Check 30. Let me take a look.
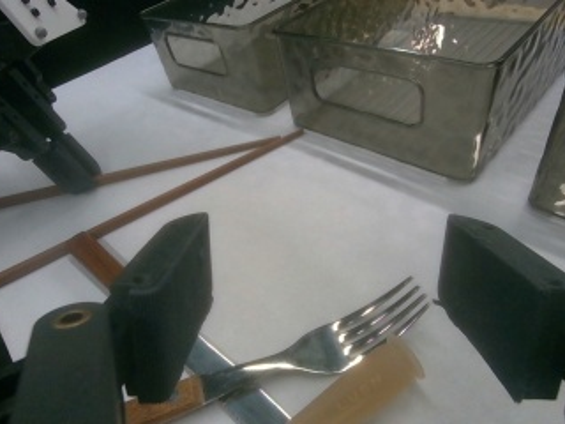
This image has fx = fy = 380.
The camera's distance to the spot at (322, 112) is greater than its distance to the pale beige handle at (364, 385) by 13 centimeters.
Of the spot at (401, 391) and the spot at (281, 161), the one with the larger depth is the spot at (281, 161).
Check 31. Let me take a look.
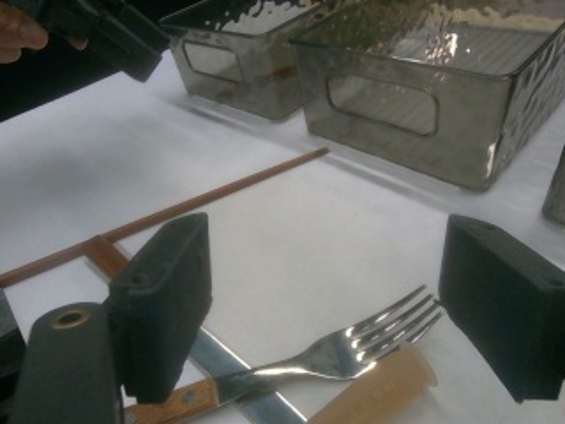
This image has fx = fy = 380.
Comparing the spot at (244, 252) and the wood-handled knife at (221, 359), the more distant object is the spot at (244, 252).
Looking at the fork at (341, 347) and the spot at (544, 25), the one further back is the spot at (544, 25).
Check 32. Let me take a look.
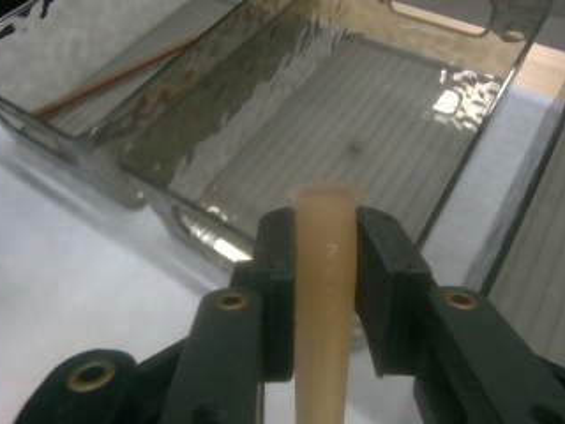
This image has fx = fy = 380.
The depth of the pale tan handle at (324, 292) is 8 centimeters.
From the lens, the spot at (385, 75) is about 33 centimeters away.
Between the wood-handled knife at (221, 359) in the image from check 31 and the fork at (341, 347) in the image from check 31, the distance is 6 centimeters.
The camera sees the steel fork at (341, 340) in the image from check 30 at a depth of 18 centimeters.
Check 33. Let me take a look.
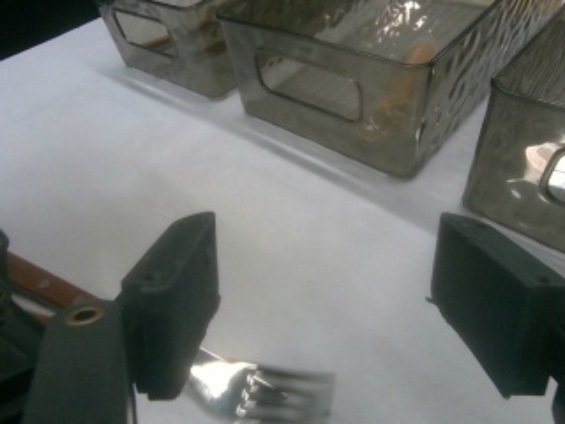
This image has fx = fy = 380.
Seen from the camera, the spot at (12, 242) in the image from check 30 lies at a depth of 28 centimeters.
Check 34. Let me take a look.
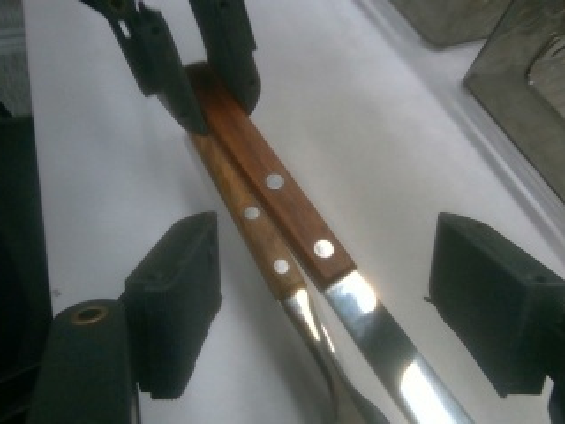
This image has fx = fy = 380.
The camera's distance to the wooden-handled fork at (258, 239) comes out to 16 centimeters.
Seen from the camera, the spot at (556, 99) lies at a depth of 19 centimeters.
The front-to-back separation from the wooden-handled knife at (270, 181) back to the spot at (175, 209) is 6 centimeters.
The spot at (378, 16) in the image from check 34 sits 26 centimeters from the camera.
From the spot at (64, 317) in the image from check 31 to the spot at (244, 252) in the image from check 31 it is 17 centimeters.
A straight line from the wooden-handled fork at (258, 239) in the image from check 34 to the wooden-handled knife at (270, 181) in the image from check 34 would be 5 centimeters long.
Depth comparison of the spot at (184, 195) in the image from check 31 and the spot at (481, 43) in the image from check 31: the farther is the spot at (481, 43) in the image from check 31.
